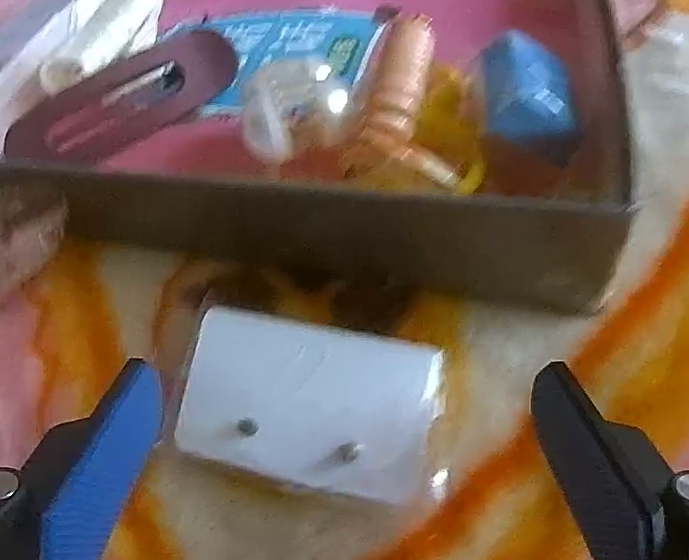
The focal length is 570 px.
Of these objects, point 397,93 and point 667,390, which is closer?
point 667,390

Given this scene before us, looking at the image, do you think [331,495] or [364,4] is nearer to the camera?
[331,495]

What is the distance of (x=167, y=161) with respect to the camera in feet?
0.695

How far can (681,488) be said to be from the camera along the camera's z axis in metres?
0.069

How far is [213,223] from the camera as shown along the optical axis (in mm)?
159

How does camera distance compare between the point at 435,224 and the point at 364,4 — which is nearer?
the point at 435,224

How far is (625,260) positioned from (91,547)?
0.154 metres

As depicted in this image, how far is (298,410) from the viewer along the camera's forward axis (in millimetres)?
139

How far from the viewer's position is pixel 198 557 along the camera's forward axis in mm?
131

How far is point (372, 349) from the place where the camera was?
0.465 ft

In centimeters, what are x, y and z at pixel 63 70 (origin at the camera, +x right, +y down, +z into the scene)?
(-12.0, -8.6, 20.9)

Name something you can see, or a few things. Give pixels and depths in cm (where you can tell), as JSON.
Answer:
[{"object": "orange spiral hair tie", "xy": [401, 66]}, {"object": "white earring card", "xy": [310, 414], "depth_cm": 13.8}, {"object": "small blue box", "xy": [528, 90], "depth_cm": 15.5}]

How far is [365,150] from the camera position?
0.530 ft

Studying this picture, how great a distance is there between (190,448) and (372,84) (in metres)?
0.121

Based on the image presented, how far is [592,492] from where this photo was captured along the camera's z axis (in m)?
0.082

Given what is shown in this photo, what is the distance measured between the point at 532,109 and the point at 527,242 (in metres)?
0.047

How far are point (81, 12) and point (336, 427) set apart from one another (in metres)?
0.312

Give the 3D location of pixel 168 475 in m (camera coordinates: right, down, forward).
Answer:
(-0.048, 0.054, 0.144)
